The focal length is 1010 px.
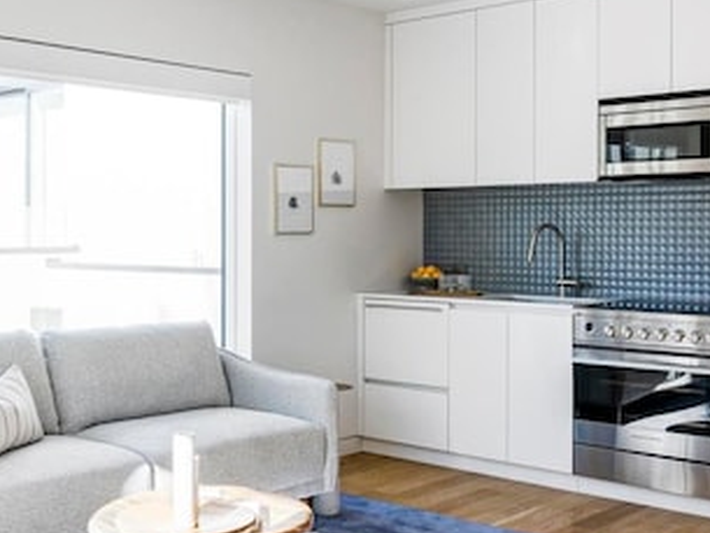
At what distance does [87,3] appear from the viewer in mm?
4353

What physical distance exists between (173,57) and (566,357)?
2.35 metres

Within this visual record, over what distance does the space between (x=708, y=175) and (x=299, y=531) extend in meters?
2.92

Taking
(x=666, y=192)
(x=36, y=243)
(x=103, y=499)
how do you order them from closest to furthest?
1. (x=103, y=499)
2. (x=36, y=243)
3. (x=666, y=192)

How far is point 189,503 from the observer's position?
2391 mm

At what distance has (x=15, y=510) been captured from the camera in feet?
10.3

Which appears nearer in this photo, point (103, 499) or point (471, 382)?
point (103, 499)

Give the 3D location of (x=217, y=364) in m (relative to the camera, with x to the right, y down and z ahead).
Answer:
(-0.63, 0.45, 4.60)

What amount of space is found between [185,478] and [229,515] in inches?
8.3

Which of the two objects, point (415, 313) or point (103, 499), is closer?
point (103, 499)

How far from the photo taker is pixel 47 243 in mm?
4395

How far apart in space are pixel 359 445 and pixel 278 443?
1.73m

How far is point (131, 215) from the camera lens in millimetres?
4806

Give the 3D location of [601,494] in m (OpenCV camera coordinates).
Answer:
(1.16, 1.08, 4.79)

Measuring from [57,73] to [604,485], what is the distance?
311 centimetres

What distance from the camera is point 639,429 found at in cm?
462

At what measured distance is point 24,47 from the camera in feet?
13.5

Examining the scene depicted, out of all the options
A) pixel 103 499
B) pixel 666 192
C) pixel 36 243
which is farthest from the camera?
pixel 666 192

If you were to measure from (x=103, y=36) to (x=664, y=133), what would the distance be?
102 inches

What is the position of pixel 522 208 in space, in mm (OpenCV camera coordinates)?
(943, -328, 5704)

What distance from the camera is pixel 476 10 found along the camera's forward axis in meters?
5.40

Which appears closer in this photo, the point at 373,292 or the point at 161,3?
the point at 161,3

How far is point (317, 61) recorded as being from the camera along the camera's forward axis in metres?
5.42
